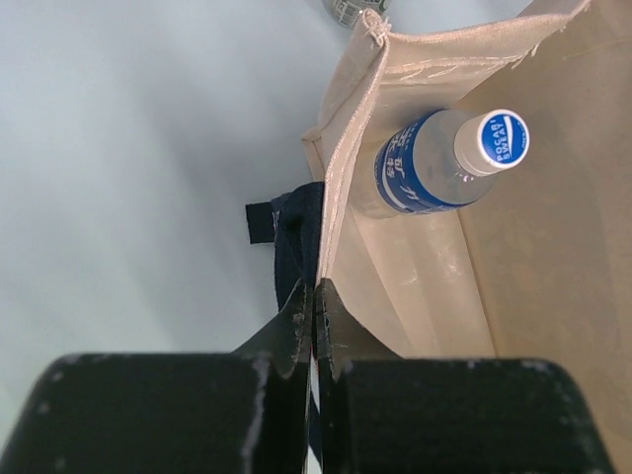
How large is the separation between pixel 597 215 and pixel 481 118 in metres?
0.125

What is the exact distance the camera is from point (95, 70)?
0.346 meters

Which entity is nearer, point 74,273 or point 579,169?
point 579,169

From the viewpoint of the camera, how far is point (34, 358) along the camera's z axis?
326mm

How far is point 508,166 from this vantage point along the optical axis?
19.5 centimetres

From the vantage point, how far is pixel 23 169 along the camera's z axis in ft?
1.083

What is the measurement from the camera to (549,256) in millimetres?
295

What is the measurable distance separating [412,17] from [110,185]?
35.5 centimetres

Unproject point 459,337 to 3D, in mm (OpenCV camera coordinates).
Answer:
(142, 99, 390)

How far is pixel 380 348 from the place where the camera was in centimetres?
8.3

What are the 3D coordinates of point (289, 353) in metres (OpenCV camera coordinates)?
(-0.006, 0.023, 0.079)

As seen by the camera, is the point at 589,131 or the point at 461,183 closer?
the point at 461,183

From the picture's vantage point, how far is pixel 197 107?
14.32 inches

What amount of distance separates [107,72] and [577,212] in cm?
40.4

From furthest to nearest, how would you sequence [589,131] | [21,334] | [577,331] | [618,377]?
1. [21,334]
2. [577,331]
3. [618,377]
4. [589,131]

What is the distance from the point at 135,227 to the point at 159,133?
8.9cm

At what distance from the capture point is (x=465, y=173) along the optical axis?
0.708ft

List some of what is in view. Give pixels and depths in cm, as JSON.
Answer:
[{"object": "blue label", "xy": [400, 172], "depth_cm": 23.8}]
